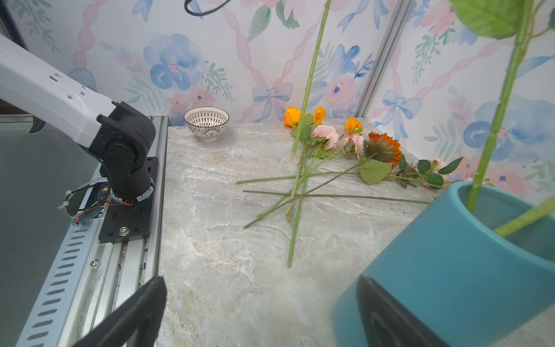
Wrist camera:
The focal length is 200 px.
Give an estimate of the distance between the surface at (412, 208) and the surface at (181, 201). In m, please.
approximately 0.491 m
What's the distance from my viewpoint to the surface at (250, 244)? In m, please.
approximately 0.336 m
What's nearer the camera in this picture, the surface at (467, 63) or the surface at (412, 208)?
the surface at (412, 208)
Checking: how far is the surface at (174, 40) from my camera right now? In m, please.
approximately 0.500 m
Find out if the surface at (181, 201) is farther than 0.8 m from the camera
no
